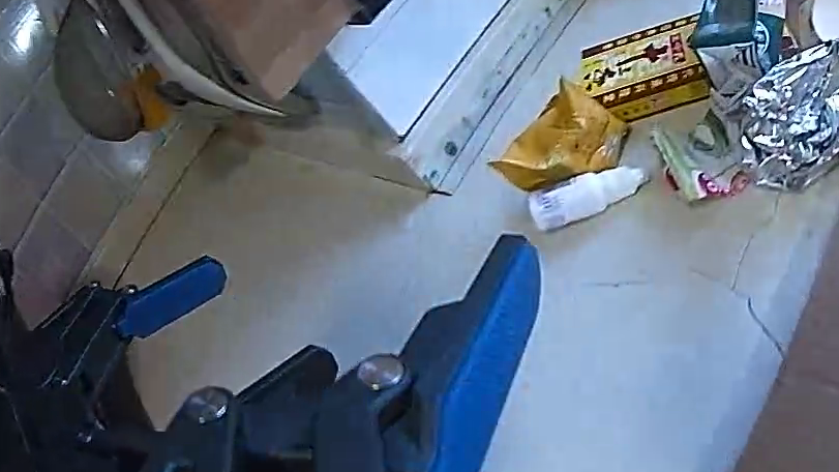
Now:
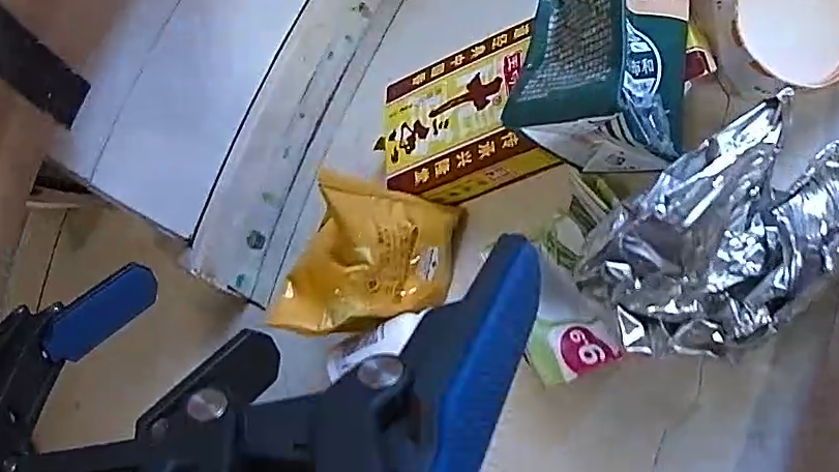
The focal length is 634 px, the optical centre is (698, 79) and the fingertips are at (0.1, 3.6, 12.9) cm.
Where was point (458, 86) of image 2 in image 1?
[638, 49]
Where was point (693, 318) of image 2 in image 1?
[779, 151]
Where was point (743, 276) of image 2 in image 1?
[806, 129]
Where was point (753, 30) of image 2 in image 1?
[820, 25]
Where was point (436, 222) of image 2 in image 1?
[616, 124]
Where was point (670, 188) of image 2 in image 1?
[773, 72]
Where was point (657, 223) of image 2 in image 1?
[766, 88]
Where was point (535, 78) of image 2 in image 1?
[704, 29]
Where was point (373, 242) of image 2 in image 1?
[586, 117]
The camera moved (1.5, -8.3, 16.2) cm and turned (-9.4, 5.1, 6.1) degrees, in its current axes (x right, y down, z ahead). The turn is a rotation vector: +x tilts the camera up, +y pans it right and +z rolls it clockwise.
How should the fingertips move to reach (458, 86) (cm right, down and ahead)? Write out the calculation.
Match in image 1: (638, 49)
Lens distortion: small
Corrected for the turn = (638, 49) rotated by (9.4, -5.1, -6.1) degrees = (570, -48)
Disparity in y = -48 - 86 = -134 px
Pixels from centre = -48 - 79 = -127 px
Depth = (focal length * move down - pixels from centre * move ahead) / disparity = (634 * (-8.3) - (-127) * 16.2) / (-134) = (-5262.2 - (-2057.4)) / (-134) = -3204.8 / (-134) = 23.9 cm
Right of the camera ≈ -9.5 cm
Down from the camera ≈ 0.3 cm
Offset = (right, down, depth) - fingertips = (-9.5, 0.3, 23.9) - (0.1, 3.6, 12.9) = (-9.6, -3.3, 11.0) cm
Is that point where the fingertips would close? no
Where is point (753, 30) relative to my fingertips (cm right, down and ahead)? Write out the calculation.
Match in image 1: (820, 25)
Lens distortion: small
Corrected for the turn = (820, 25) rotated by (9.4, -5.1, -6.1) degrees = (753, -91)
Disparity in y = -91 - 30 = -121 px
Pixels from centre = -91 - 79 = -170 px
Depth = (focal length * move down - pixels from centre * move ahead) / disparity = (634 * (-8.3) - (-170) * 16.2) / (-121) = (-5262.2 - (-2754)) / (-121) = -2508.2 / (-121) = 20.7 cm
Right of the camera = (x - centre x) * depth / focal length = (753 - 698) * 20.7 / 634 = 1.8 cm
Down from the camera = (y - centre y) * depth / focal length = (30 - 79) * 20.7 / 634 = -1.6 cm
Offset = (right, down, depth) - fingertips = (1.8, -1.6, 20.7) - (0.1, 3.6, 12.9) = (1.7, -5.2, 7.8) cm
Is that point where the fingertips would close? no
